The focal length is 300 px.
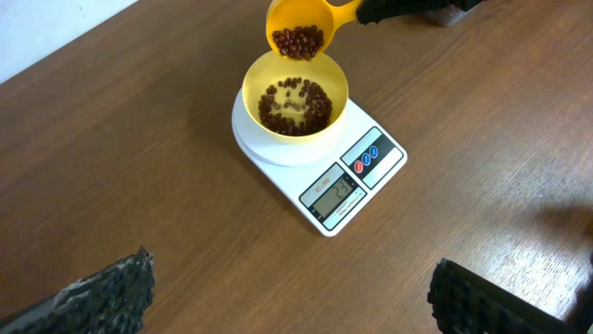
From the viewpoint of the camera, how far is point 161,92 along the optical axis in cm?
43.7

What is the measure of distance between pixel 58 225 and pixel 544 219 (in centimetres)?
61.4

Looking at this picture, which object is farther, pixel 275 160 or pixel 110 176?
pixel 110 176

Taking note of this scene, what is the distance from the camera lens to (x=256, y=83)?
0.367 metres

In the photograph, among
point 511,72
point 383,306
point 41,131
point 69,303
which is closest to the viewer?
point 69,303

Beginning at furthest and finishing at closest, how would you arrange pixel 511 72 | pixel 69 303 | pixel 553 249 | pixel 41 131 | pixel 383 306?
pixel 511 72 → pixel 41 131 → pixel 553 249 → pixel 383 306 → pixel 69 303

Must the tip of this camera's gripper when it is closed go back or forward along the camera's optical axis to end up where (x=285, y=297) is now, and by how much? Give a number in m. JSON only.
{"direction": "forward", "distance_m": 0.251}

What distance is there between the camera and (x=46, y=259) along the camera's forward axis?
35.8cm

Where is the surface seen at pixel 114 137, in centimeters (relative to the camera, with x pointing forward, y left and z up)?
(41.2, 25.2, 4.1)

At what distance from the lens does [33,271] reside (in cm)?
35.3

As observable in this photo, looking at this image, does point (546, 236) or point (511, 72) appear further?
point (511, 72)

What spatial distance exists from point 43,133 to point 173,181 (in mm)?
204

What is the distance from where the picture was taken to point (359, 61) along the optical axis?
1.503 ft

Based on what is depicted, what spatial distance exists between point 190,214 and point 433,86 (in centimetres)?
38.7

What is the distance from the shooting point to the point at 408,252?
36.5 cm

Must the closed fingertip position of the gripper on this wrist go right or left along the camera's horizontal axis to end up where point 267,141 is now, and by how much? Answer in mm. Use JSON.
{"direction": "left", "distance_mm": 35}

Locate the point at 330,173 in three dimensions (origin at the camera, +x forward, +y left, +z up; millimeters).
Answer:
(374, -41, -7)

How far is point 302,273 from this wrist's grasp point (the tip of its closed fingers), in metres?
0.276

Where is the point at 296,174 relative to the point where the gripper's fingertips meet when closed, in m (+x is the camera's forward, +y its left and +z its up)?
(0.275, 0.001, 0.025)

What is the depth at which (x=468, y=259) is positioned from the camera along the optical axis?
1.191 ft

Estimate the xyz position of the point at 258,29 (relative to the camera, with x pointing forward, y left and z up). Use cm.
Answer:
(47.8, 6.1, 22.0)

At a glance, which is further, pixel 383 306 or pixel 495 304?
pixel 383 306

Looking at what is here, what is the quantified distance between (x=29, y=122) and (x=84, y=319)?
493mm

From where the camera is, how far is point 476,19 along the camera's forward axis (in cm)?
49.0

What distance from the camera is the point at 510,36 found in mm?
479

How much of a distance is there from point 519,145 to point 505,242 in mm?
141

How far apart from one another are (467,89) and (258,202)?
0.348 meters
